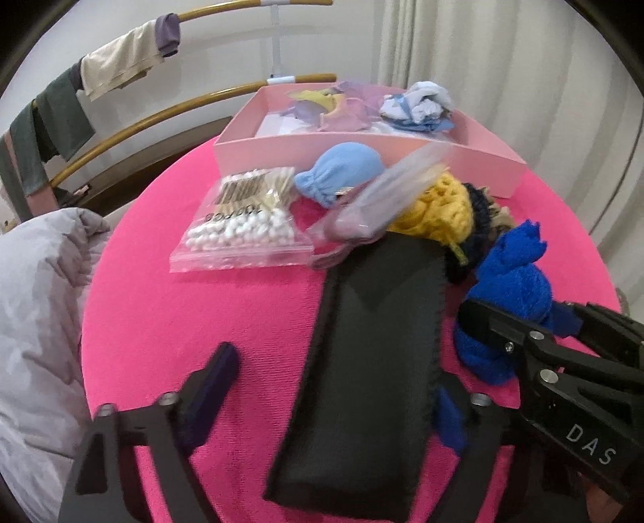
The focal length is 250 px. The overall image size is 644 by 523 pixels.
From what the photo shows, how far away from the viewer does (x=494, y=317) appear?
0.277ft

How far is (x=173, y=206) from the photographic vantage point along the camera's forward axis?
0.709ft

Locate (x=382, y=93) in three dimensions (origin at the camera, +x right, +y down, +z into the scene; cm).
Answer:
(9.1, -29.8, 30.9)

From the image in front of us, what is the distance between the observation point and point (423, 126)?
29.7cm

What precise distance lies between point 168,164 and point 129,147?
431 mm

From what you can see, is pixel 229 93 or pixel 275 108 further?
pixel 229 93

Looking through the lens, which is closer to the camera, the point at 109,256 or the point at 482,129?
the point at 109,256

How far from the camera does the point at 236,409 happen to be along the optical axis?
0.117 m

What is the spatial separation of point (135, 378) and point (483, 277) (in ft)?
0.718

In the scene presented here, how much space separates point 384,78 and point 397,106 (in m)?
1.379

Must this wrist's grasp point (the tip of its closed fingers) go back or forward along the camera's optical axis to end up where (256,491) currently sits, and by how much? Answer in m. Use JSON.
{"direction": "back", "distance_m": 0.039}

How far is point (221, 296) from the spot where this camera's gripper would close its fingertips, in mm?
78

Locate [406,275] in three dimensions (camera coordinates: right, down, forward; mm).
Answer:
(43, -4, 131)

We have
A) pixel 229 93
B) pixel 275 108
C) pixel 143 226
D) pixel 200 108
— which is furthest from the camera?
pixel 200 108

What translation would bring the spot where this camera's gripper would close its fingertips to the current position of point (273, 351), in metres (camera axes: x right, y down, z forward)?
(-0.029, 0.005, 0.007)

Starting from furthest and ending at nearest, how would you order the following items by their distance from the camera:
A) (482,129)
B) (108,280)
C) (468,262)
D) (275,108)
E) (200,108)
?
(200,108), (275,108), (482,129), (108,280), (468,262)

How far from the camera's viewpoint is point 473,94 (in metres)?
0.788

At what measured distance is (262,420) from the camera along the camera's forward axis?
0.115 meters

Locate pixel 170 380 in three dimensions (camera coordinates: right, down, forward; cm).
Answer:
(-9.3, 5.9, 12.3)

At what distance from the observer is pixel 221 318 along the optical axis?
149 millimetres

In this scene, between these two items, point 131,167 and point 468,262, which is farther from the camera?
point 131,167

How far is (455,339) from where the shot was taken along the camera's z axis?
13.1 cm

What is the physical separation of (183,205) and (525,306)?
11.12 inches

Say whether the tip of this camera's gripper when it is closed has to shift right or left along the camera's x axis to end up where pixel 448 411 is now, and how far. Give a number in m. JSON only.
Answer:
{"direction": "right", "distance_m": 0.043}

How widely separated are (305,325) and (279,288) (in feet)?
0.104

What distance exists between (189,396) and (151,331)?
99 mm

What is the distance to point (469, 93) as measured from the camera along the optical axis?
80.3 centimetres
